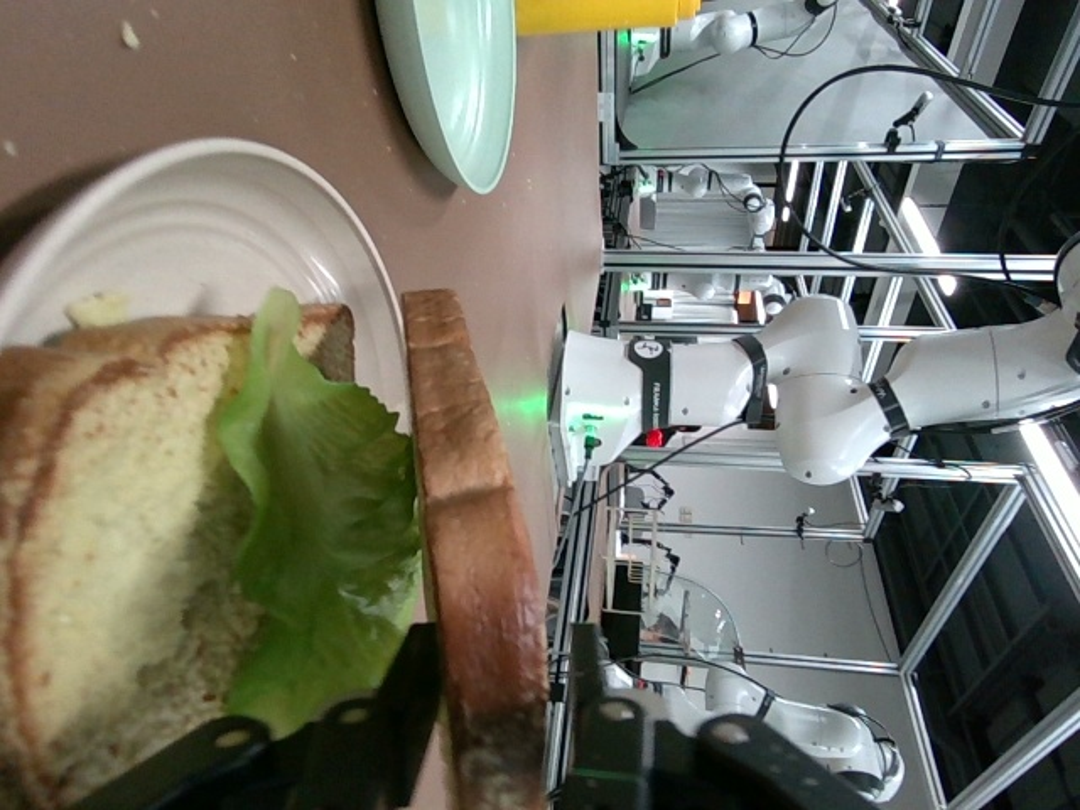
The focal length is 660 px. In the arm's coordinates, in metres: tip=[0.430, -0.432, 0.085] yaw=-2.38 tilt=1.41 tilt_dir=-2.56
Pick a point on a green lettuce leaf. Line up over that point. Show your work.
Green lettuce leaf: at (328, 557)
Spot straight below the gripper: (277, 638)
Gap right in the picture ≈ 0.013 m
Gap up in the picture ≈ 0.018 m
Picture right, in the arm's axes = (cos(yaw), sin(yaw)) = (cos(-2.38), sin(-2.38)) = (-0.724, -0.690)
Picture up, in the arm's axes = (-sin(yaw), cos(yaw)) = (0.690, -0.724)
Move = gap right · picture right + gap up · picture up = 0.013 · (-0.724, -0.690) + 0.018 · (0.690, -0.724) = (0.003, -0.022) m
Target = tip + move = (0.430, -0.432) + (0.003, -0.022) = (0.433, -0.454) m
Length of the move = √(0.003² + (-0.022)²) = 0.022 m
Lined up before the move (within 0.02 m)? 0.022 ≥ 0.02, so no
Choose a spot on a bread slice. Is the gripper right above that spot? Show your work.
Bread slice: at (485, 598)
Spot straight below the gripper: (277, 638)
Gap right in the picture ≈ -0.042 m (as if seen from straight overhead; perspective puts the point's pixel right of the landing spot)
Gap up in the picture ≈ 0.043 m
Picture right, in the arm's axes = (cos(yaw), sin(yaw)) = (cos(-2.38), sin(-2.38)) = (-0.724, -0.690)
Picture up, in the arm's axes = (-sin(yaw), cos(yaw)) = (0.690, -0.724)
Move = gap right · picture right + gap up · picture up = -0.042 · (-0.724, -0.690) + 0.043 · (0.690, -0.724) = (0.060, -0.002) m
Target = tip + move = (0.430, -0.432) + (0.060, -0.002) = (0.490, -0.434) m
Length of the move = √(0.060² + (-0.002)²) = 0.060 m
Lined up (within 0.02 m)? 0.060 ≥ 0.02, so no
